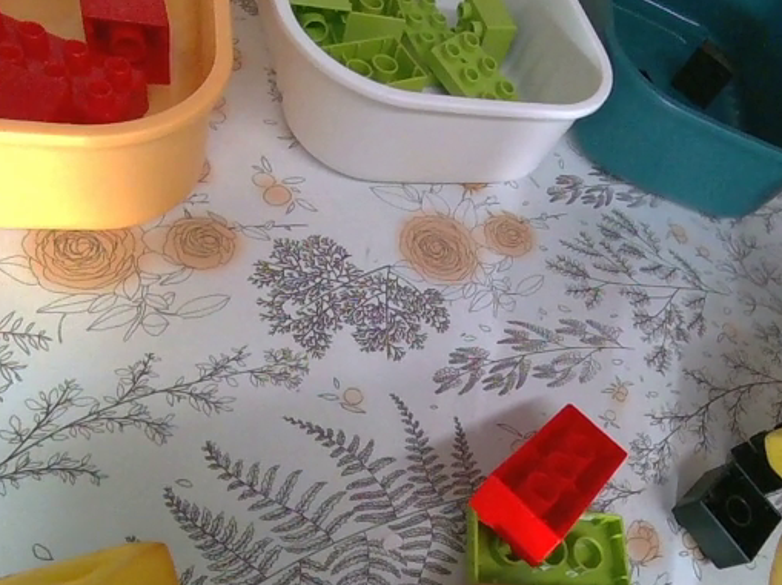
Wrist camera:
Input: Say someone nudges the green brick @ column 587, row 565 straight toward the middle of the picture. Would it slide right or left?
Output: left
Input: If I drag the small black plastic lego brick @ column 724, row 508 straight toward the green brick @ column 587, row 565, which way does it move in the image, right or left?
Output: left
